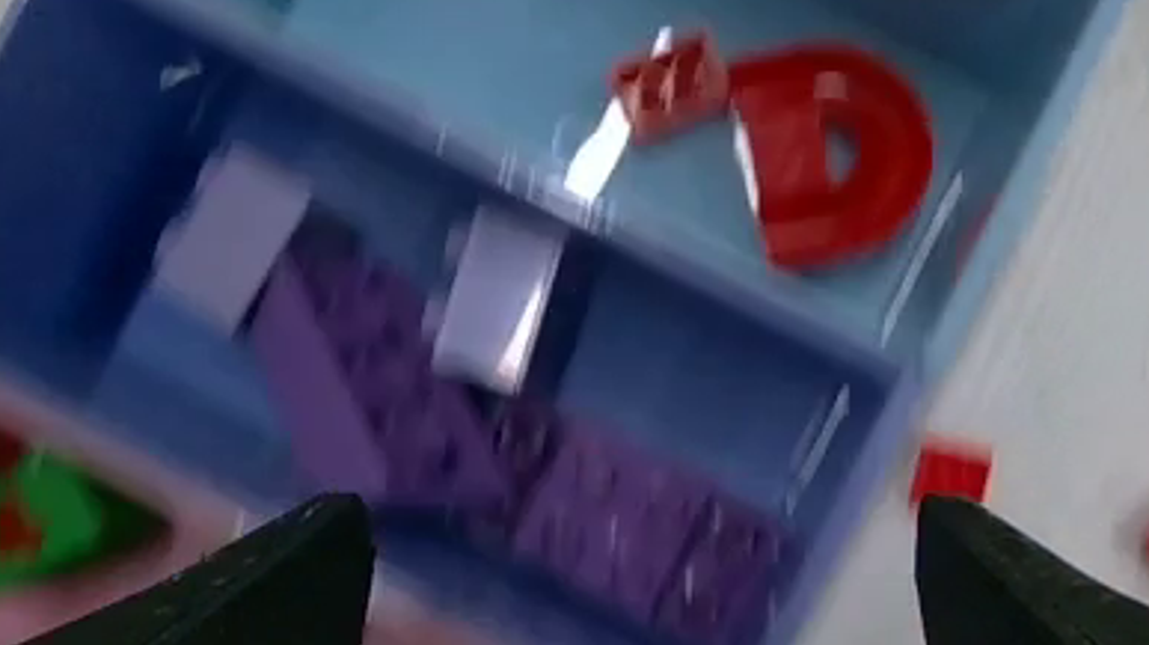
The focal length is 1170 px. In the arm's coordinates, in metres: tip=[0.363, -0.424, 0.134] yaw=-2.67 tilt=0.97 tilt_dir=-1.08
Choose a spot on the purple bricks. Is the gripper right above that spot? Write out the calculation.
Purple bricks: at (586, 518)
Where the gripper would land: (670, 511)
Error right in the picture ≈ -0.017 m
Error up in the picture ≈ -0.001 m
Picture right, in the arm's axes = (cos(yaw), sin(yaw)) = (cos(-2.67), sin(-2.67)) = (-0.891, -0.454)
Picture up, in the arm's axes = (-sin(yaw), cos(yaw)) = (0.454, -0.891)
Move = error right · picture right + error up · picture up = -0.017 · (-0.891, -0.454) + (-0.001) · (0.454, -0.891) = (0.015, 0.009) m
New position = tip + move = (0.363, -0.424) + (0.015, 0.009) = (0.378, -0.415) m
Length of the move = √(0.015² + 0.009²) = 0.017 m
Lined up (within 0.02 m)? 0.017 < 0.02, so yes
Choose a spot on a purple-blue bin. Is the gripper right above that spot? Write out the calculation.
Purple-blue bin: at (22, 176)
Where the gripper would land: (670, 511)
Error right in the picture ≈ -0.118 m
Error up in the picture ≈ 0.064 m
Picture right, in the arm's axes = (cos(yaw), sin(yaw)) = (cos(-2.67), sin(-2.67)) = (-0.891, -0.454)
Picture up, in the arm's axes = (-sin(yaw), cos(yaw)) = (0.454, -0.891)
Move = error right · picture right + error up · picture up = -0.118 · (-0.891, -0.454) + 0.064 · (0.454, -0.891) = (0.134, -0.003) m
New position = tip + move = (0.363, -0.424) + (0.134, -0.003) = (0.497, -0.427) m
Length of the move = √(0.134² + (-0.003)²) = 0.134 m
Lined up (within 0.02 m)? 0.134 ≥ 0.02, so no
